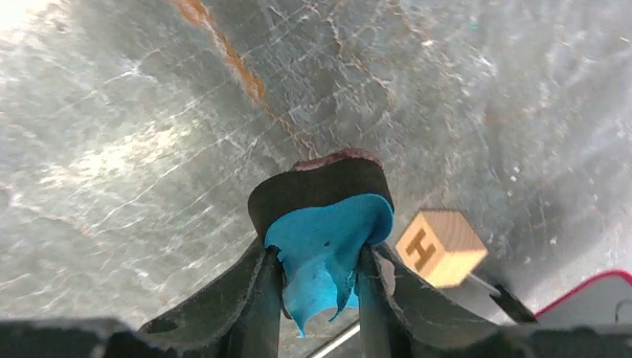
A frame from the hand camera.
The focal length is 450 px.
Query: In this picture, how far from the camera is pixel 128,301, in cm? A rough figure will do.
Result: 21 centimetres
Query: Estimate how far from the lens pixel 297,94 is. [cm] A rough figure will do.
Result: 16 centimetres
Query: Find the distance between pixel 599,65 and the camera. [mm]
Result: 207 millimetres
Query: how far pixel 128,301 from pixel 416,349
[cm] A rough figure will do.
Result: 18 centimetres
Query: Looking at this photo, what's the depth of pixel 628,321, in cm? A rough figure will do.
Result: 29 centimetres
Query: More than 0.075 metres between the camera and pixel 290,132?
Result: Yes
